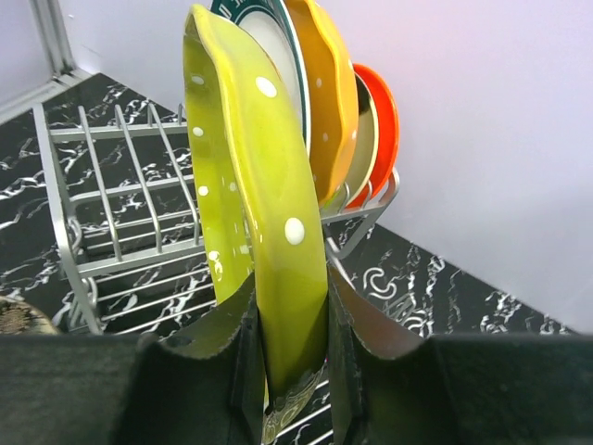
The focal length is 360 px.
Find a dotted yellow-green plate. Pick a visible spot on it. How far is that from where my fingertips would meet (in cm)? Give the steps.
Where the fingertips would meet: at (295, 273), depth ~ 14.9 cm
Dotted yellow-green plate: at (252, 171), depth ~ 9.6 cm
Forward = object depth - fingertip depth = 9.6 - 14.9 = -5.3 cm
Right of the fingertips ~ -1.1 cm
Down from the fingertips ~ -3.4 cm
Total distance = sqrt(forward**2 + right**2 + down**2) = sqrt((-5.3)**2 + (-1.1)**2 + (-3.4)**2) = 6.4 cm
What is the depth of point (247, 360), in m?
0.08
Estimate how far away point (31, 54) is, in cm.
63.4
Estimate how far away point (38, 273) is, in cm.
44.5
